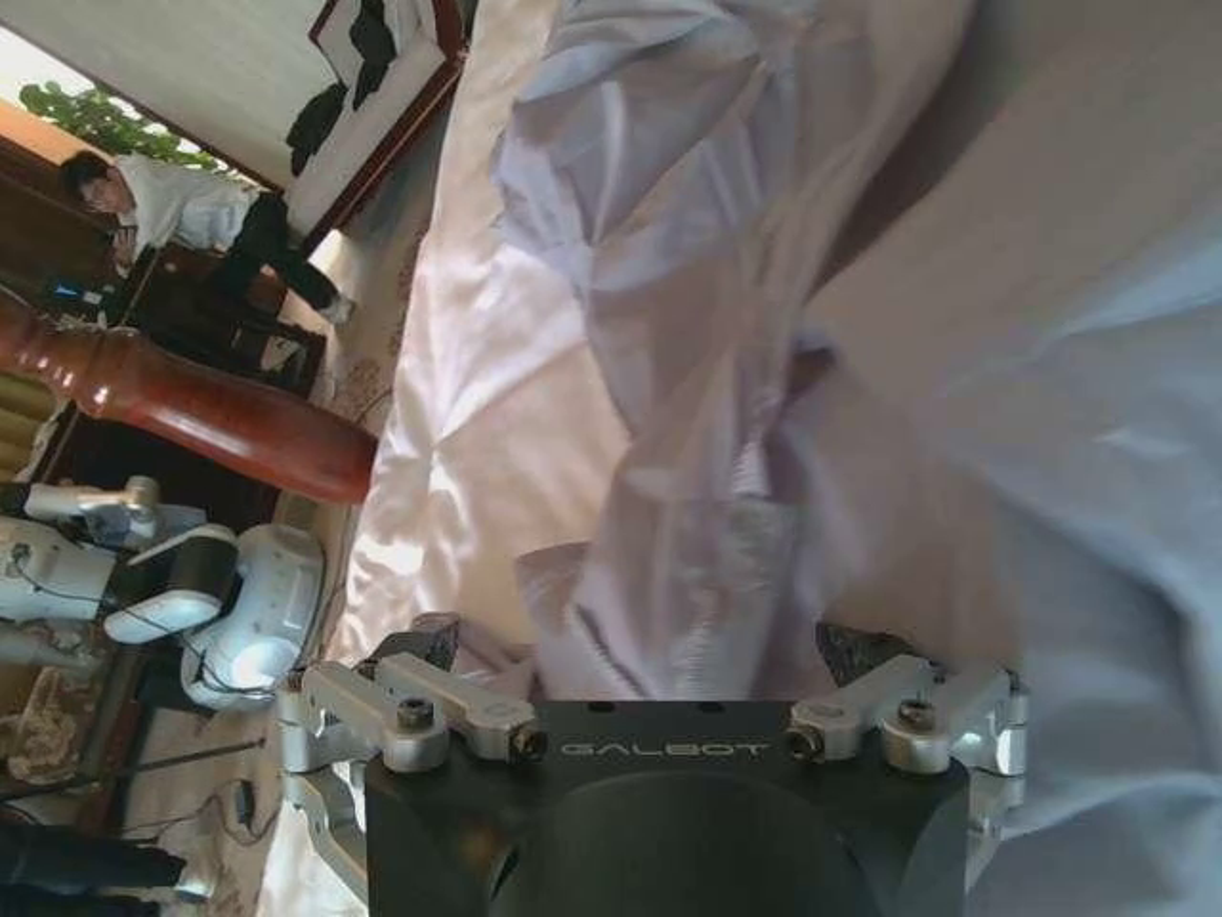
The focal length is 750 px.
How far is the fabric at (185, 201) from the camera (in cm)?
312.7
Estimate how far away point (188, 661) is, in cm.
228.7
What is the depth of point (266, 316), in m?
3.566
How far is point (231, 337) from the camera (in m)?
3.577
